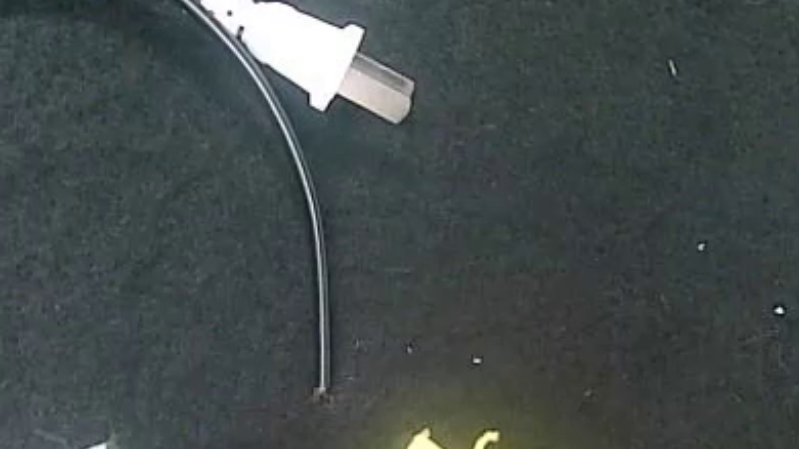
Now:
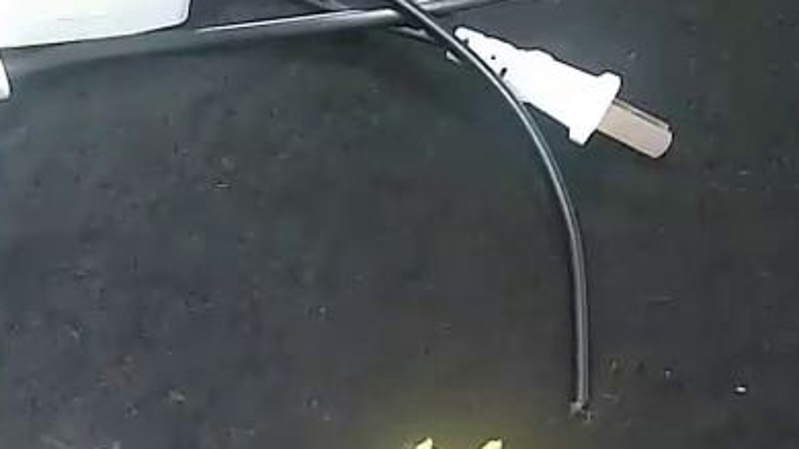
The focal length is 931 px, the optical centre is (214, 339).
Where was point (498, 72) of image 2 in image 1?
[234, 32]
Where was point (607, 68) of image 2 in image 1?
[350, 20]
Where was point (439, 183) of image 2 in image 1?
[180, 156]
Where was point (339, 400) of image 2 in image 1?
[77, 407]
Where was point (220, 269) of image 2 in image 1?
out of view
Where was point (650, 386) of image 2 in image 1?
[388, 364]
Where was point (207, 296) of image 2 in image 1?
out of view
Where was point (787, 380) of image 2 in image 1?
[518, 347]
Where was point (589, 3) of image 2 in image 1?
out of view
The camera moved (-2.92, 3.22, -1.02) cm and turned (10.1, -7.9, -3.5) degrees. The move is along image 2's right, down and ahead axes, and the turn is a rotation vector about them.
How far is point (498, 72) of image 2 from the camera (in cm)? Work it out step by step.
In image 1: (234, 32)
Lens distortion: small
With the camera's turn undone = (234, 32) rotated by (-10.1, 7.9, 3.5) degrees = (374, 209)
Parallax in y = 209 − 72 = 137 px
Pixels from centre = 209 − 339 = -130 px
Depth = (focal length × move down − pixels from centre × move ahead) / parallax = (931 × 3.22 − (-130) × (-1.02)) / 137 = (2997.82 − 132.6) / 137 = 2865.22 / 137 = 20.9 cm
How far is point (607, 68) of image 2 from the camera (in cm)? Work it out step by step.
In image 1: (350, 20)
Lens distortion: small
With the camera's turn undone = (350, 20) rotated by (-10.1, 7.9, 3.5) degrees = (490, 200)
Parallax in y = 200 − 68 = 132 px
Pixels from centre = 200 − 339 = -139 px
Depth = (focal length × move down − pixels from centre × move ahead) / parallax = (931 × 3.22 − (-139) × (-1.02)) / 132 = (2997.82 − 141.78) / 132 = 2856.04 / 132 = 21.6 cm
